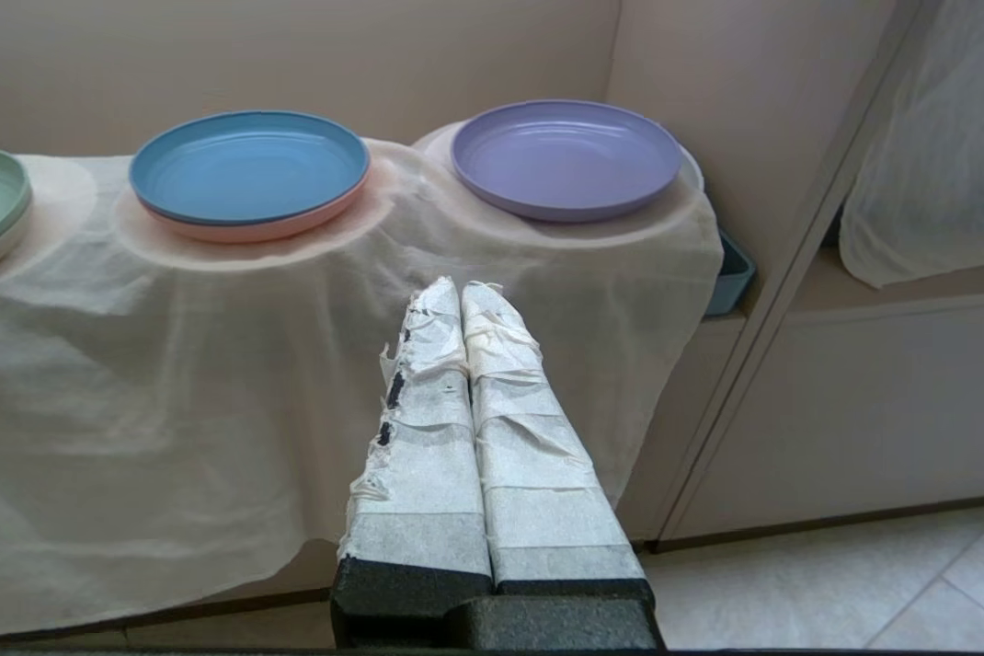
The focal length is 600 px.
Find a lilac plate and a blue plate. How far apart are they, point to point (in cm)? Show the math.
Lilac plate: pixel (566, 162), depth ≈ 54.0 cm
Blue plate: pixel (243, 168), depth ≈ 52.7 cm
Difference across the image ≈ 28.7 cm
Depth difference = 54.0 − 52.7 = 1.3 cm
Straight-line distance = √(difference across the image² + depth difference²) = √(28.7² + 1.3²) = 28.7 cm
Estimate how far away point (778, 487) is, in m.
0.68
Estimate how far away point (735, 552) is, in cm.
76.4
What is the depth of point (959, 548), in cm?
75.9
